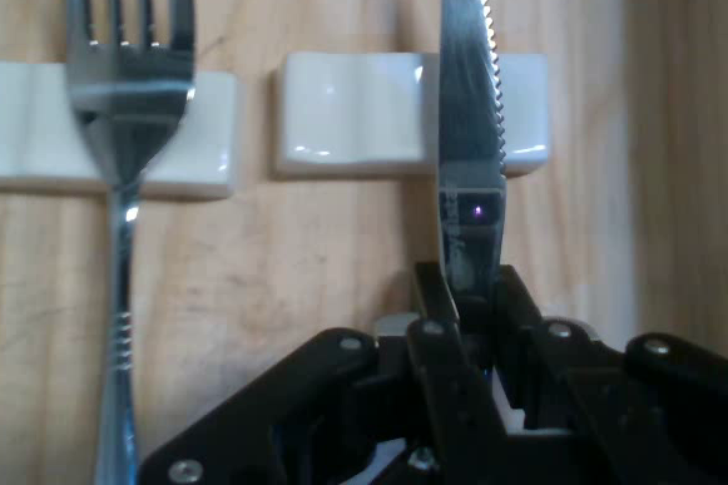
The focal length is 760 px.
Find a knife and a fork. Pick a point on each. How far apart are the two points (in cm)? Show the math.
Knife: pixel (468, 109), depth ≈ 17.8 cm
Fork: pixel (125, 83), depth ≈ 19.0 cm
Gap across the image ≈ 8.4 cm
Depth gap = 19.0 - 17.8 = 1.2 cm
Straight-line distance = √(gap across the image² + depth gap²) = √(8.4² + 1.2²) = 8.5 cm
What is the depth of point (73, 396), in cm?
19.7
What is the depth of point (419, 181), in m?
0.22
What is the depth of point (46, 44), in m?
0.21
